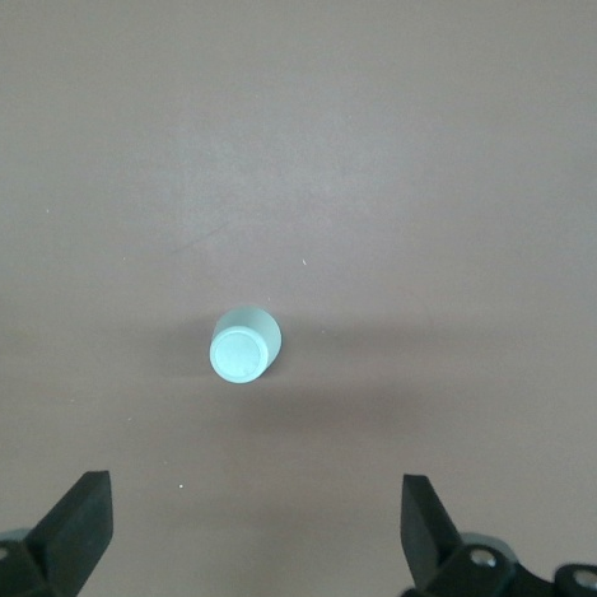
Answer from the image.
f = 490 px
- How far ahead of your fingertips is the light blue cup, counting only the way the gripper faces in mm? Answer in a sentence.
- The fingertips would draw even with the light blue cup after a forward move of 308 millimetres.
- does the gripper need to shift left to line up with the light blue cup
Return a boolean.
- true
